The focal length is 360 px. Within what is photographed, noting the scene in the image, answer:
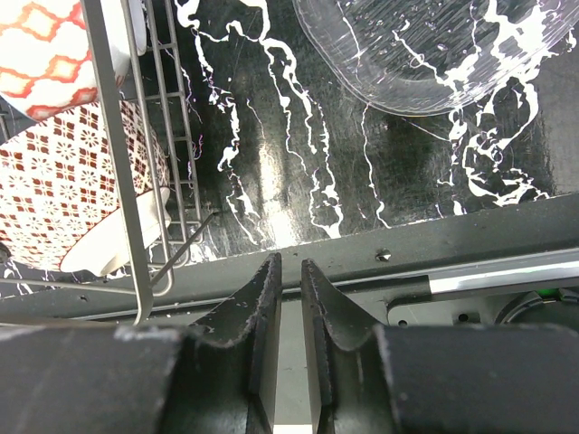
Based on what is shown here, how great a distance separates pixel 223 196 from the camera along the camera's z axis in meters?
0.275

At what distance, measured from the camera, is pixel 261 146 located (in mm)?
255

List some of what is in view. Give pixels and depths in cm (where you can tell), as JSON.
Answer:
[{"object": "clear glass bowl", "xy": [434, 44]}, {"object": "beige patterned bowl", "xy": [55, 200], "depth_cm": 16.3}]

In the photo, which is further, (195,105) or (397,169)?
(195,105)

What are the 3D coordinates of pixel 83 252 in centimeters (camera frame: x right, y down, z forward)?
(-10.7, 1.6, 18.0)

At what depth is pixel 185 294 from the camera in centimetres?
31.1

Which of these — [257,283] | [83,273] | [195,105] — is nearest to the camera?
[257,283]

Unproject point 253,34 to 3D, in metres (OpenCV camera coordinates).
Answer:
(-0.026, -0.124, 0.235)

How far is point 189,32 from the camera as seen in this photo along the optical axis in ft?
0.809

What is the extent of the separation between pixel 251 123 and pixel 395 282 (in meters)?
0.155

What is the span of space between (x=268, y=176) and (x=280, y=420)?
0.716 ft

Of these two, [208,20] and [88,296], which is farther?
[88,296]

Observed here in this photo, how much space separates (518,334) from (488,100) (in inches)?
8.49

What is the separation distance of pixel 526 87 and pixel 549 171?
5.2 cm

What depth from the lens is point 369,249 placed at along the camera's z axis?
0.270 meters

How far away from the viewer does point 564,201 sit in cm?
22.3

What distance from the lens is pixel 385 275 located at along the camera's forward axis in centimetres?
27.1

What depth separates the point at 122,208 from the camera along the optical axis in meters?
0.161
